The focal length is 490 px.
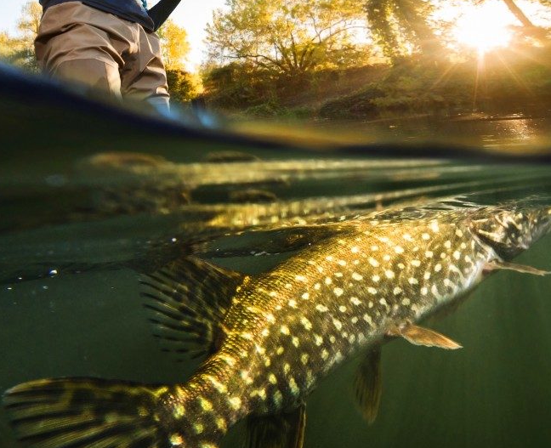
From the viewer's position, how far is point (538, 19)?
40.6ft

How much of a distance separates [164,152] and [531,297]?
15671mm

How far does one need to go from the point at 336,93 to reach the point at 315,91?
1774mm

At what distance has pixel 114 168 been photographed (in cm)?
318

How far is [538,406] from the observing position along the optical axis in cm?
1091

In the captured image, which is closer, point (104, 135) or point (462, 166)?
point (104, 135)

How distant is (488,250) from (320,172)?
1.84m

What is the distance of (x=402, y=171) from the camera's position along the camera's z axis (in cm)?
457

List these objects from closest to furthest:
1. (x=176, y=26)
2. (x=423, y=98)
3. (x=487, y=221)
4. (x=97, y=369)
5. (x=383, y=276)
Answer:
(x=383, y=276) → (x=487, y=221) → (x=97, y=369) → (x=423, y=98) → (x=176, y=26)

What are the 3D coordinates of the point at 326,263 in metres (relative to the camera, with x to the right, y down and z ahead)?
(0.35, 0.27, 3.42)

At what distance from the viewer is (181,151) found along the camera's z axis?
3.10m

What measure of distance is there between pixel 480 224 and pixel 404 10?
43.8 ft

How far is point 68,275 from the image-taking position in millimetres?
6480

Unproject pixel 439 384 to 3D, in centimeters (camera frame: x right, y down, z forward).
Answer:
(447, 438, 1385)

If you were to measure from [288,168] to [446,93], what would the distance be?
37.9 feet

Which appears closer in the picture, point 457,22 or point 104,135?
point 104,135

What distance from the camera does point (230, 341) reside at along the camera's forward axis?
2.69 m

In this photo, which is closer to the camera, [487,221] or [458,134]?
[487,221]

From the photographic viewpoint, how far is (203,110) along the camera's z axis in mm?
2971

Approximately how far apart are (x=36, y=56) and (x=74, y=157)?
0.71 meters

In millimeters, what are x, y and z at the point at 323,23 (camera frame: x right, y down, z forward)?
(1893, -7993, 18989)

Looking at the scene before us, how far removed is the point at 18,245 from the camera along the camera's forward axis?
14.5 feet

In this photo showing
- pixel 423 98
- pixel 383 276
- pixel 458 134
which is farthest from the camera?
pixel 423 98
